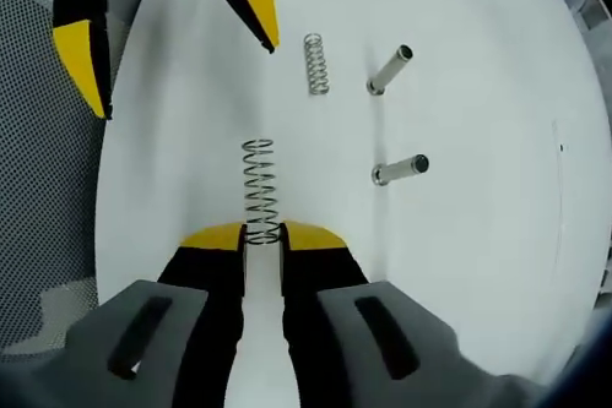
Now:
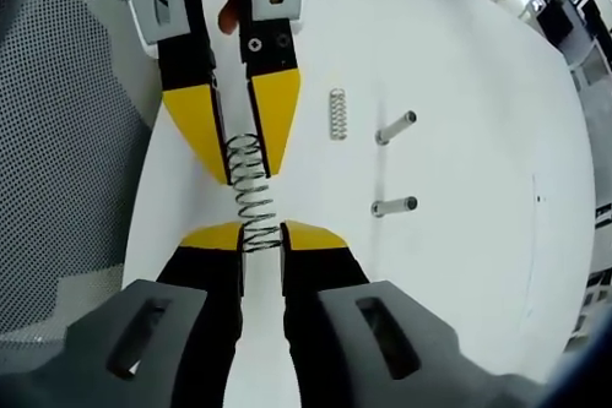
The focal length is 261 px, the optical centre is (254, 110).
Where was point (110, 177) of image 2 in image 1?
[77, 170]
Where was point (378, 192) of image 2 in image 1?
[378, 155]
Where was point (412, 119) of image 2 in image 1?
[407, 55]
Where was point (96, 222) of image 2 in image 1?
[68, 221]
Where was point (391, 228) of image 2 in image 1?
[399, 195]
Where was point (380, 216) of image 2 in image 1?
[384, 183]
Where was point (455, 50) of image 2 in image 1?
out of view
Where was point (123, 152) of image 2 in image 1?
[88, 142]
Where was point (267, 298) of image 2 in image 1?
[257, 292]
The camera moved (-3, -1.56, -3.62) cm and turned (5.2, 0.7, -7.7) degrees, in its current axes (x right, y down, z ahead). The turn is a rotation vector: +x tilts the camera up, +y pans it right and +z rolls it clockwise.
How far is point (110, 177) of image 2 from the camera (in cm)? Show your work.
Same point in image 1: (77, 170)
Lens distortion: too large to triangulate
Depth by eye ~ 22.5 cm
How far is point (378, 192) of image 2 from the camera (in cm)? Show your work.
Same point in image 1: (378, 155)
Lens distortion: too large to triangulate
Depth by eye ~ 22.2 cm
